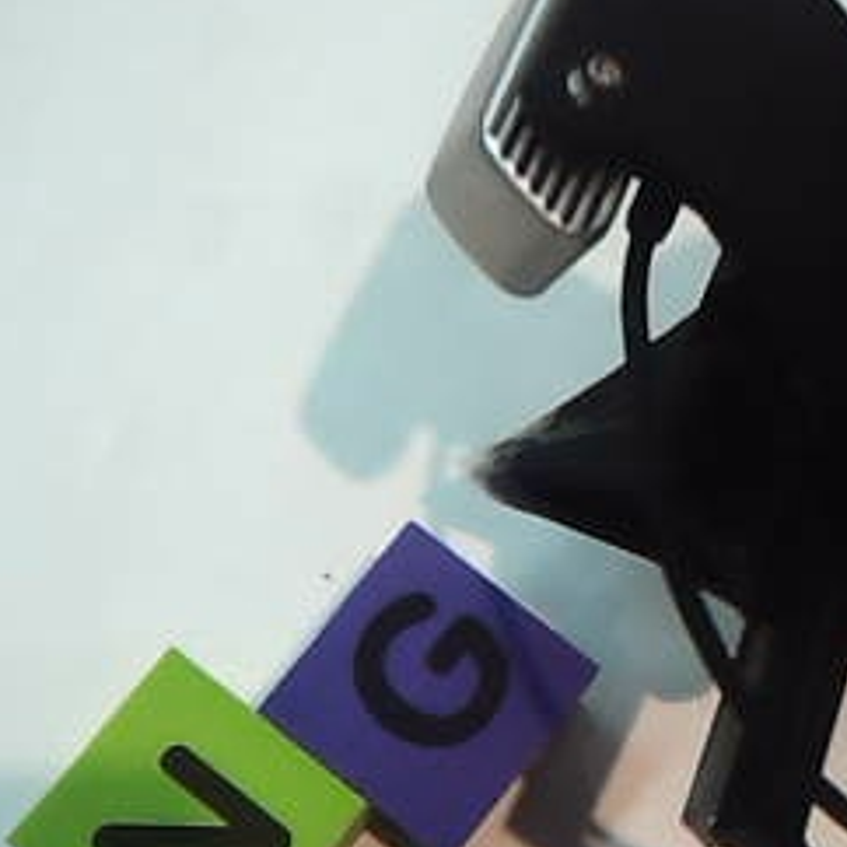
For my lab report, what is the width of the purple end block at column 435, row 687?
I'd put it at 4.9 cm.
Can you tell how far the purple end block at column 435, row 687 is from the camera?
The depth is 31.9 cm.
